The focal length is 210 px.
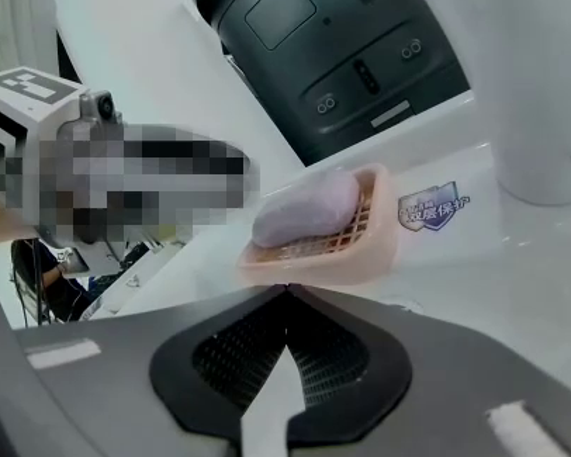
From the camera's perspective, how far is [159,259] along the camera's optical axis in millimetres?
534

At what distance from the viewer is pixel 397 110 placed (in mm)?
400

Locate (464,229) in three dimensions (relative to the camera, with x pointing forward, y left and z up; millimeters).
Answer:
(82, -83, -4)

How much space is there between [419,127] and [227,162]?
0.448ft

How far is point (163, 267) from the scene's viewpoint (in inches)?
13.06

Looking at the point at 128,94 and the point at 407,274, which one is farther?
the point at 128,94

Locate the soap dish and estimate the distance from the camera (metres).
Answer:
(370,236), 0.112 metres

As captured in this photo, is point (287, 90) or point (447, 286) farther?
point (287, 90)

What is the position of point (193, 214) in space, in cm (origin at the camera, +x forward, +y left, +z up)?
(12.8, 5.8, 0.7)

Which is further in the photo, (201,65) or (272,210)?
(201,65)

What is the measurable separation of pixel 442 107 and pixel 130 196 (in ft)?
0.683

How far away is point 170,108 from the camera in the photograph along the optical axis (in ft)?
1.124

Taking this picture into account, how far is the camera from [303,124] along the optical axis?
50.6cm

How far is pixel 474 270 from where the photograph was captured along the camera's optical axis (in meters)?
0.073

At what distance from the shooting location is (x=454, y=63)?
29.3 centimetres

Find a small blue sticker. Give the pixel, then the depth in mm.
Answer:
(433,206), 102 mm

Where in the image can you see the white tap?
(535,68)

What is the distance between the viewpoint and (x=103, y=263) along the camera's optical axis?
0.141 metres

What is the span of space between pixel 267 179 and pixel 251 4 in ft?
1.461
